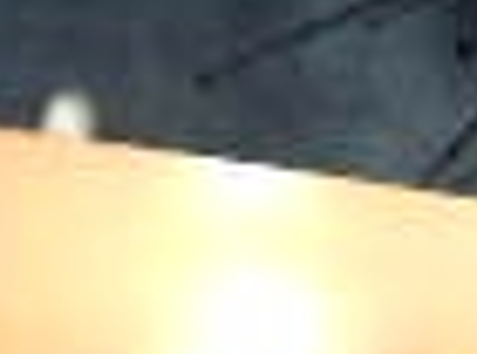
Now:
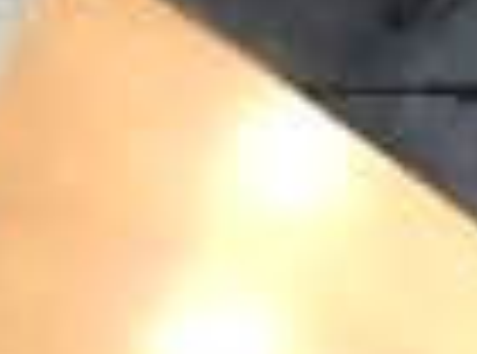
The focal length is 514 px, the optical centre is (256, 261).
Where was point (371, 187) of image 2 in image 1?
[144, 188]
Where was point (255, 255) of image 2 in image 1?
[34, 305]
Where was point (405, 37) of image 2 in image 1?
out of view
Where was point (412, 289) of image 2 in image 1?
[238, 269]
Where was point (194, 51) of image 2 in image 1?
out of view
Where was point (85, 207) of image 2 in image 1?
out of view
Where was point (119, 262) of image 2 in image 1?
out of view
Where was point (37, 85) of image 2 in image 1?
out of view
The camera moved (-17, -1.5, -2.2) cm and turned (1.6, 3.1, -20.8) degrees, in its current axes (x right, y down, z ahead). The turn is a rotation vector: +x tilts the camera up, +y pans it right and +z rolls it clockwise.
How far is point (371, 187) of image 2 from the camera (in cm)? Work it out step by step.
In image 1: (144, 188)
Lens distortion: small
Without the rotation = (144, 188) rotated by (-1.6, -3.1, 20.8) degrees = (147, 161)
Parallax in x = 147 - 371 = -224 px
Pixels from centre = 147 - 256 = -109 px
Depth = (focal length · move right - pixels from centre · move ahead) / parallax = (514 · (-17) - (-109) · (-2.2)) / (-224) = (-8738 - 239.8) / (-224) = -8977.8 / (-224) = 40.1 cm
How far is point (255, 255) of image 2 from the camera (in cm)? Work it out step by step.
In image 1: (34, 305)
Lens distortion: too large to triangulate
Estimated depth ≈ 34.4 cm
